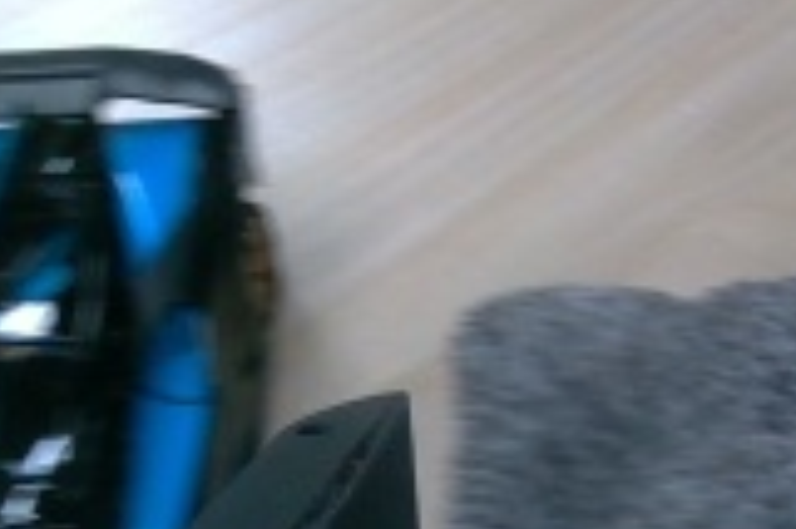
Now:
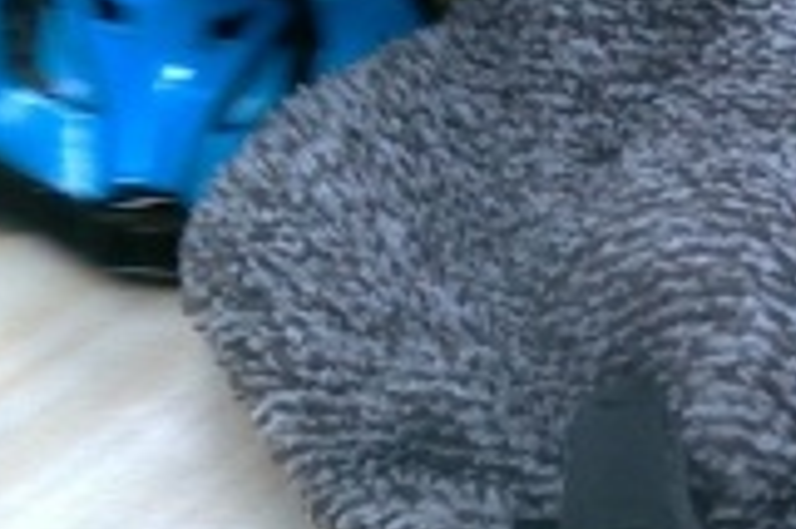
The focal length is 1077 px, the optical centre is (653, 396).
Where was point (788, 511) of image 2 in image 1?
moved
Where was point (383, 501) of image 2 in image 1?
moved
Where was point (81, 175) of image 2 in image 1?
out of view
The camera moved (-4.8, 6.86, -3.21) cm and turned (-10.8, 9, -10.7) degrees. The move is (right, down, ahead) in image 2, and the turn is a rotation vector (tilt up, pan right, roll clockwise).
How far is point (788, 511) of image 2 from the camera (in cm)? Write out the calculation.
In image 1: it moved, so can't triangulate
Depth by eye ~ 8.7 cm
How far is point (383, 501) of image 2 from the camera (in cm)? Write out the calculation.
In image 1: it moved, so can't triangulate
Depth by eye ~ 9.2 cm
